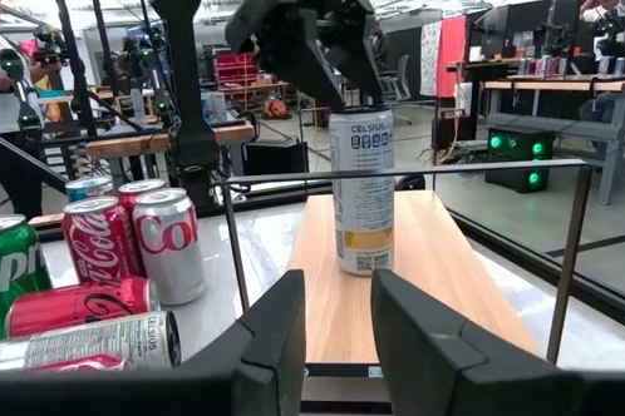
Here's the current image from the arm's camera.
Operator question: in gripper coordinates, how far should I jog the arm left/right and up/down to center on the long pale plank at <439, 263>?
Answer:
right: 12.4 centimeters, then down: 11.4 centimeters
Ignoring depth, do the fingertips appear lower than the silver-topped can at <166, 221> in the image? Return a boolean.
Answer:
true
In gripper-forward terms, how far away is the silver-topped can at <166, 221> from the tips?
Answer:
30.8 centimeters
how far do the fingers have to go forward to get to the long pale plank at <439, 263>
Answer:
25.7 centimeters
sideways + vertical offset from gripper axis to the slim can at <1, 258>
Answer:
left: 29.2 centimeters, then down: 10.7 centimeters
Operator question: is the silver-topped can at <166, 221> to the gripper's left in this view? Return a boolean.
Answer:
true
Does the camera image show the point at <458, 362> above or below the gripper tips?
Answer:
below
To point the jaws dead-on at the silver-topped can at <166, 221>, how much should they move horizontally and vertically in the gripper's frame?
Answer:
left: 15.0 centimeters, then down: 8.9 centimeters
